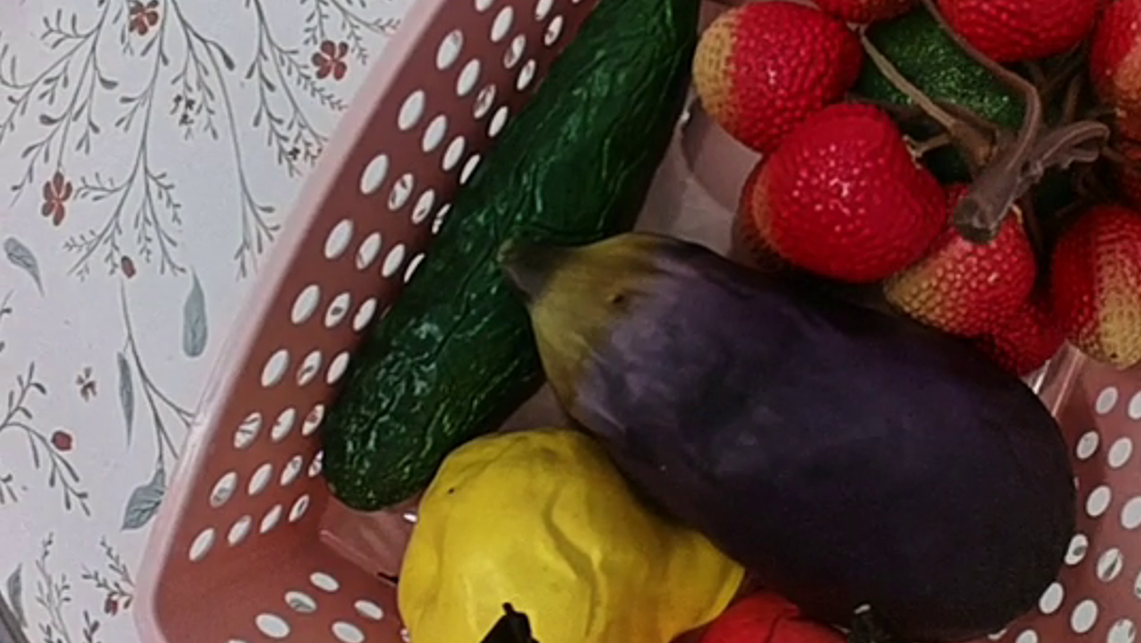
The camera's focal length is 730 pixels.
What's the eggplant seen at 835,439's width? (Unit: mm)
58 millimeters

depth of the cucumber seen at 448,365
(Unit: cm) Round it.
16 centimeters

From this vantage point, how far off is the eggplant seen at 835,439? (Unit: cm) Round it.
14 centimeters

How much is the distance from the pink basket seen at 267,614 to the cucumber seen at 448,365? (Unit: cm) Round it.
8 centimeters

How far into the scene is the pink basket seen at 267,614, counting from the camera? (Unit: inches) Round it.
6 inches

